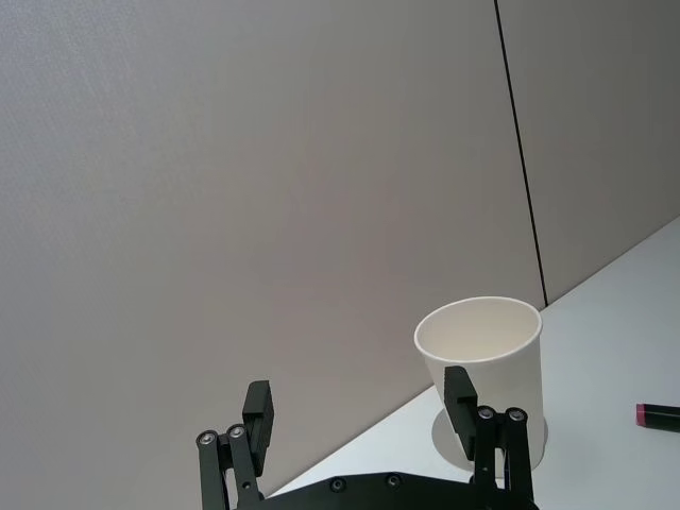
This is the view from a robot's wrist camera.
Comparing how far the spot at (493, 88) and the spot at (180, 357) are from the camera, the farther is the spot at (493, 88).
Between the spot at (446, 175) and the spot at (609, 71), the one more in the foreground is the spot at (446, 175).
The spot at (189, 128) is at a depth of 0.29 meters.
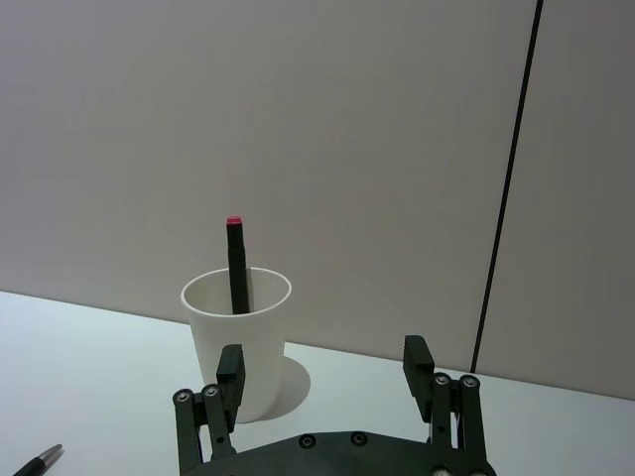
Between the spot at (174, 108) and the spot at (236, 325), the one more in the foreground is the spot at (236, 325).
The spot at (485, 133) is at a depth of 0.32 meters.
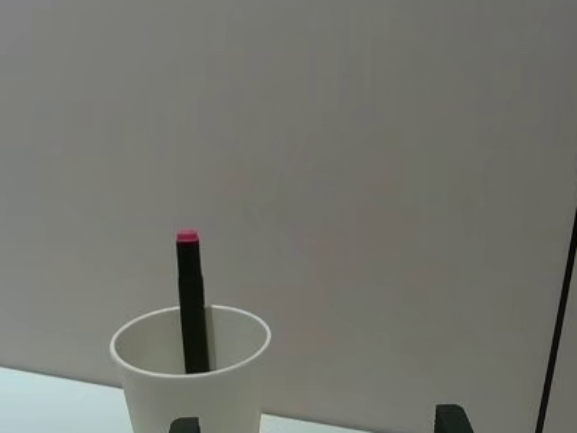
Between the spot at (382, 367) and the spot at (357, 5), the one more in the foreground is the spot at (357, 5).
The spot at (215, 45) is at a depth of 0.37 meters.
